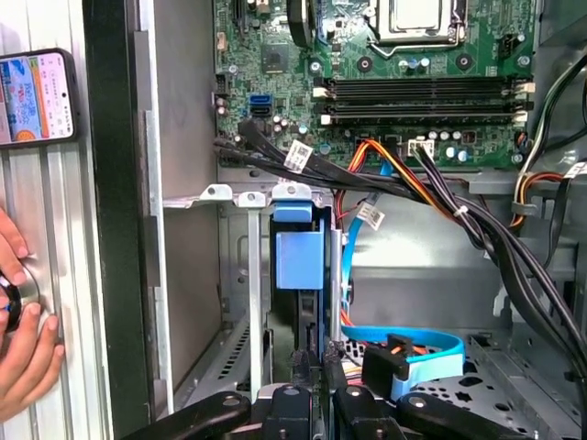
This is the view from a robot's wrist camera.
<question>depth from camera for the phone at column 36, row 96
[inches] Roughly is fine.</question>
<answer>around 13 inches</answer>
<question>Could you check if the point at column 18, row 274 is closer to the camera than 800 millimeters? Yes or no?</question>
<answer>yes</answer>
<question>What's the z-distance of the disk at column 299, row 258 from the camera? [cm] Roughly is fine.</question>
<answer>around 16 centimeters</answer>
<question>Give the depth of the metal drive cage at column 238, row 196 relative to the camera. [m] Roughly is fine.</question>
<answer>around 0.16 meters</answer>
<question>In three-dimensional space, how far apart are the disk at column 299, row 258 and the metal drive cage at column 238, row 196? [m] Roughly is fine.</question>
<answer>around 0.04 meters</answer>
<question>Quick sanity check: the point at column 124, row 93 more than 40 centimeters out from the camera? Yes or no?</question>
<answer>no</answer>
